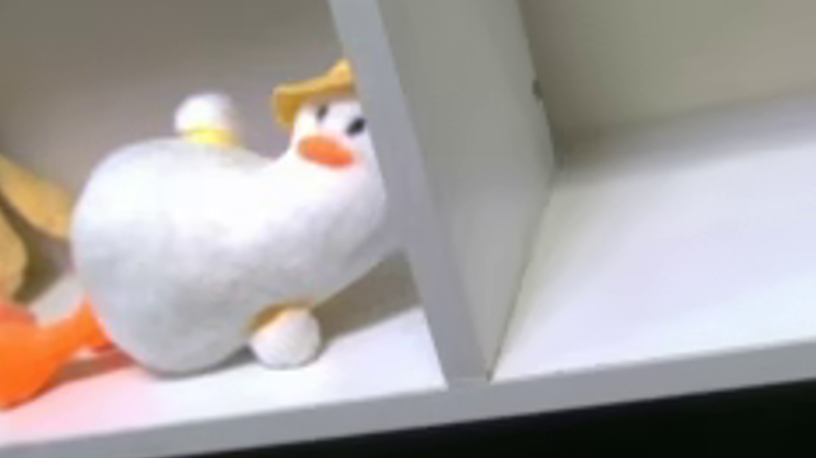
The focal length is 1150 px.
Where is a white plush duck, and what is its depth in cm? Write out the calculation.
Position in the image: (222, 232)
Endpoints: (145, 144), (196, 369)
Apparent span = sqrt((196 - 145)^2 + (369 - 144)^2) = 231 px
True span ≈ 7.4 cm
Depth = focal length * true span / apparent span = 1150 * 7.4 / 231 = 36.8 cm
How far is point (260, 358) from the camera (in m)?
0.370
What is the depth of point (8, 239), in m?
0.483
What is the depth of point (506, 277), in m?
0.357
